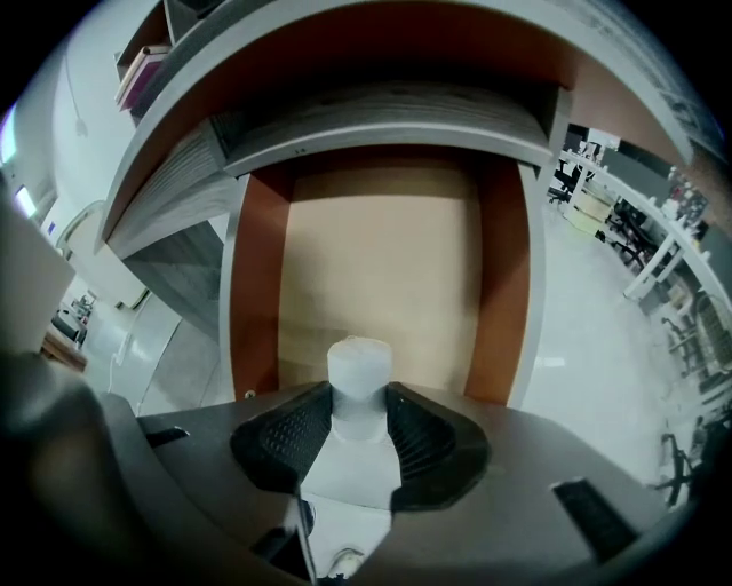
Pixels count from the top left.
farther from viewpoint the surface at [299, 433] vs the white cap at pixel [360, 365]	the white cap at pixel [360, 365]
depth to the surface at [370, 373]	3.7 in
the surface at [370, 373]–the white cap at pixel [360, 365] distance	0.3 in
